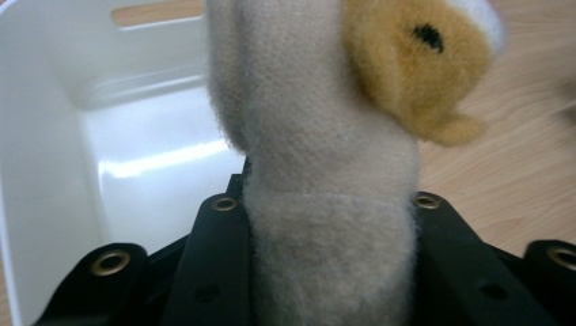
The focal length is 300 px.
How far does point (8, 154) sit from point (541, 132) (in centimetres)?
51.1

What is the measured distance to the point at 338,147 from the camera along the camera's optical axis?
2.62 inches

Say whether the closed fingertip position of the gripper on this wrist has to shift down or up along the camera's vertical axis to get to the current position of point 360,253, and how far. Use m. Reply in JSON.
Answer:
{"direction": "down", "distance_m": 0.024}

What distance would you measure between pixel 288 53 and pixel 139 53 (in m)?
0.252

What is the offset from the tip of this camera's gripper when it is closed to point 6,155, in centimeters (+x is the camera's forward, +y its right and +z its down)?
(5.3, -15.9, 0.0)

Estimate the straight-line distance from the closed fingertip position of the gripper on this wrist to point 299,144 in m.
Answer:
0.041

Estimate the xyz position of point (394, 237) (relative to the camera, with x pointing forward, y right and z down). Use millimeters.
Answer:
(65, 24, 16)

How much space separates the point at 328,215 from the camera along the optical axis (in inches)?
2.53

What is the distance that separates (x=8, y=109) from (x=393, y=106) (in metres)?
0.212

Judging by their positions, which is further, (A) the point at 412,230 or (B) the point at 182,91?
(B) the point at 182,91

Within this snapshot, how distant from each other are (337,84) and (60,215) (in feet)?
0.720

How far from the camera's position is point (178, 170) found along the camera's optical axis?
0.260 m

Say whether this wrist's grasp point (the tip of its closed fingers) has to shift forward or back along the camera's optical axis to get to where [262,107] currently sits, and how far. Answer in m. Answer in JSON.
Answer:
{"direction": "back", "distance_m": 0.039}

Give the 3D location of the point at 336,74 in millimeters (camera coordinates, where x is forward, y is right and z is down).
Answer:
(67, 11, -20)

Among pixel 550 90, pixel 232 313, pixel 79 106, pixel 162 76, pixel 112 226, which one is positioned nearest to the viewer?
pixel 232 313

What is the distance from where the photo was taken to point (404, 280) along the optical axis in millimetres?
65

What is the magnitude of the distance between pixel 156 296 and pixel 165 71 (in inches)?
10.56

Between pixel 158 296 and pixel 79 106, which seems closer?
pixel 158 296

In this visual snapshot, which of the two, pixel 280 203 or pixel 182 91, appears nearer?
pixel 280 203

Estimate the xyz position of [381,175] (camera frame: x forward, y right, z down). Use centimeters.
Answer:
(6.8, 2.1, 0.3)

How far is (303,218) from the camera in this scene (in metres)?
0.066

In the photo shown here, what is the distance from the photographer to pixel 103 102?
266 mm

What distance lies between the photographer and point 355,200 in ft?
0.214

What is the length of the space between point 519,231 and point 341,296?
1.120ft

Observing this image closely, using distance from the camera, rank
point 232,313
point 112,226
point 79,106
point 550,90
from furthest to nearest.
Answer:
point 550,90, point 79,106, point 112,226, point 232,313

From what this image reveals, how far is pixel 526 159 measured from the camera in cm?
34.2

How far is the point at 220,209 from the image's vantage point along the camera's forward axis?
0.079 m
